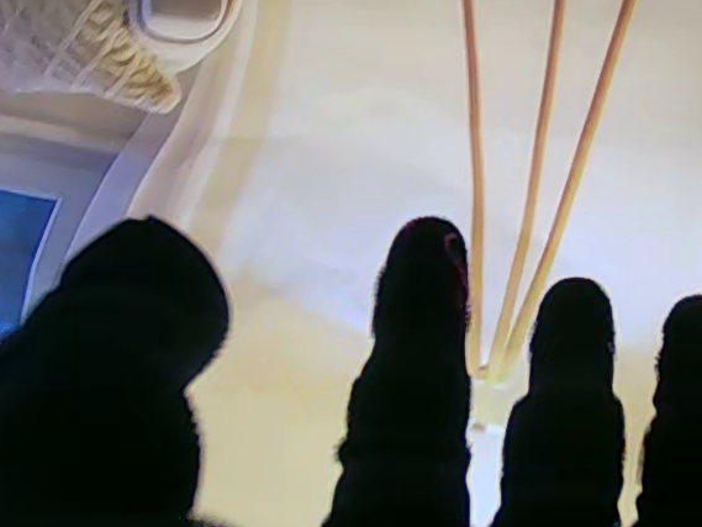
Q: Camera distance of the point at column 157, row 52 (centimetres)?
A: 79.0 cm.
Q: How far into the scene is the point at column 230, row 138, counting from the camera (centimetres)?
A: 77.0 cm.
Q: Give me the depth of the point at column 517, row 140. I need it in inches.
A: 24.9 in.
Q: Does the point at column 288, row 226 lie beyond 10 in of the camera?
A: Yes.
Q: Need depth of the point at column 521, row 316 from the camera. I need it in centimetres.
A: 61.3 cm.
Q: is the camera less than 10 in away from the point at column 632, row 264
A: No.
